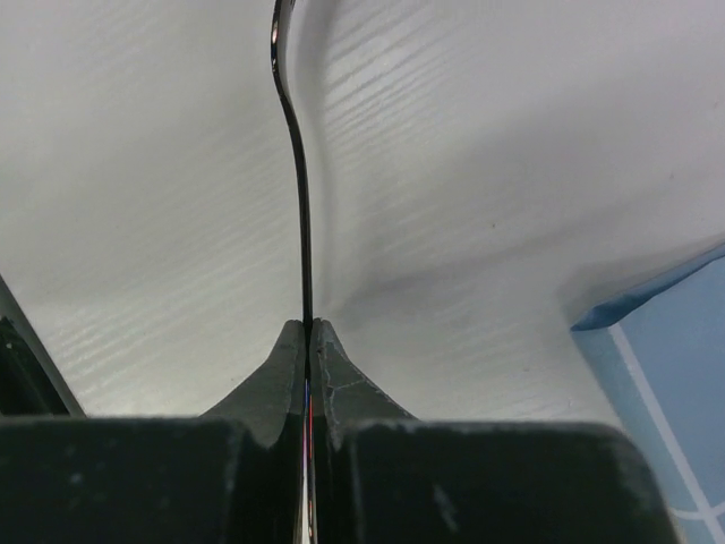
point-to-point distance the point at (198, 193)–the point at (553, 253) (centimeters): 10.9
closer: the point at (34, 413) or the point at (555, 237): point at (555, 237)
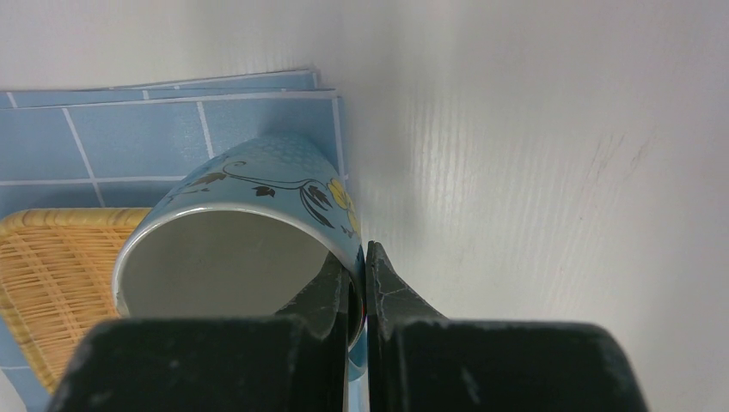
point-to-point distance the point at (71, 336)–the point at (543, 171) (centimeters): 35.5
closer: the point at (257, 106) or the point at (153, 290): point at (153, 290)
